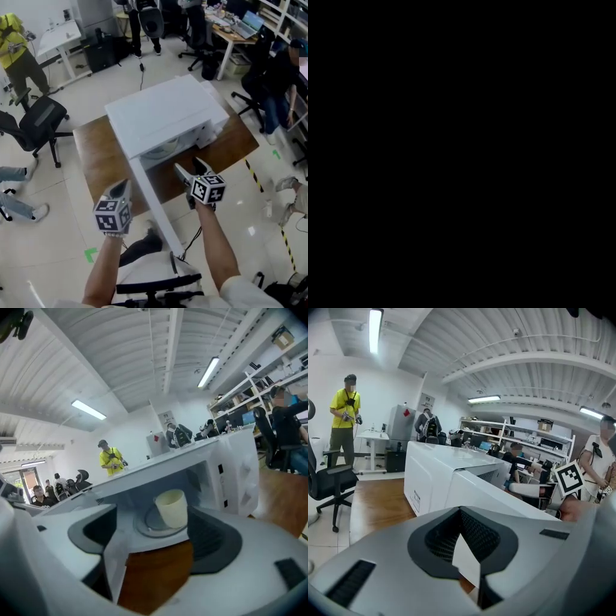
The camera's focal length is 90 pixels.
1. What is the depth value of the cream cup at (x=171, y=507)? A rough figure will do.
0.2 m
2. What is the depth value of point (x=156, y=453)? A rough figure will do.
2.5 m
3. What is the depth value of point (x=101, y=475)? A rough figure will do.
3.2 m
4. What is the depth value of point (x=74, y=432)? A rough figure will do.
2.8 m
